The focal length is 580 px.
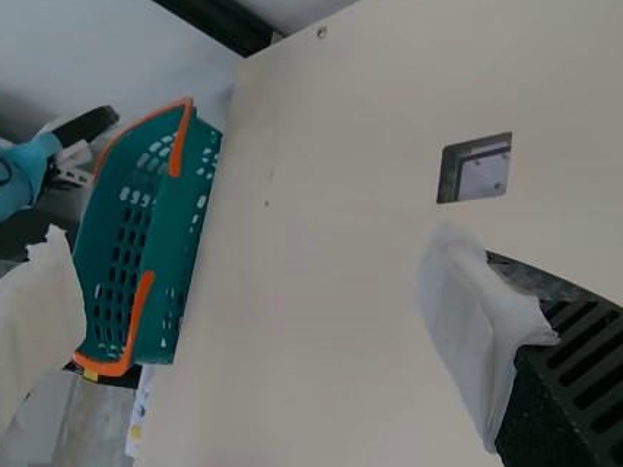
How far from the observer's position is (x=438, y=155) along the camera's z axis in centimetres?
48.7

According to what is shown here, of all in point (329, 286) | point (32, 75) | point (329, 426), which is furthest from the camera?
point (32, 75)

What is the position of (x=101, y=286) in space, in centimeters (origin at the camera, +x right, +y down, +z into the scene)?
(-33.6, 8.5, 89.8)

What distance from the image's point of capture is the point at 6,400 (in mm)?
83

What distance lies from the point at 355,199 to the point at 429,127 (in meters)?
0.09

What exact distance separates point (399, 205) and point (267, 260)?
0.18 m

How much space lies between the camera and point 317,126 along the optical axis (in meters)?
0.62

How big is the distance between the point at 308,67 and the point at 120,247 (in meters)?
0.45

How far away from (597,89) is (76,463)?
101.11 inches

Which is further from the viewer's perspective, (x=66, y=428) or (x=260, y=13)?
(x=66, y=428)

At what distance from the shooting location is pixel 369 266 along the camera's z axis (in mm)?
506

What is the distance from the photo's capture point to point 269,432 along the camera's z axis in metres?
0.54

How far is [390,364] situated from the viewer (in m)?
0.46

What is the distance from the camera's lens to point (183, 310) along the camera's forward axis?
72.4 cm

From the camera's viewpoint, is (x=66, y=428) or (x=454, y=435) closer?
(x=454, y=435)

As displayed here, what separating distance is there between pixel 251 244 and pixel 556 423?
58.8 centimetres

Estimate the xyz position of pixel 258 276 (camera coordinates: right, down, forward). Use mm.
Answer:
(-58, 47, 621)

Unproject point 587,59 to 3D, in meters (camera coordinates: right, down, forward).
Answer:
(0.192, -0.121, 0.413)

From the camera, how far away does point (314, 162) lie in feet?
1.99

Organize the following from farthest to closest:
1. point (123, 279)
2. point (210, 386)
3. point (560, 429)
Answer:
point (123, 279)
point (210, 386)
point (560, 429)

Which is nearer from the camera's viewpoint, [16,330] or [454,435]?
[16,330]

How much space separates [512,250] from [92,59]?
32.62 inches

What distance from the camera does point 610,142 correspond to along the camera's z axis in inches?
15.07
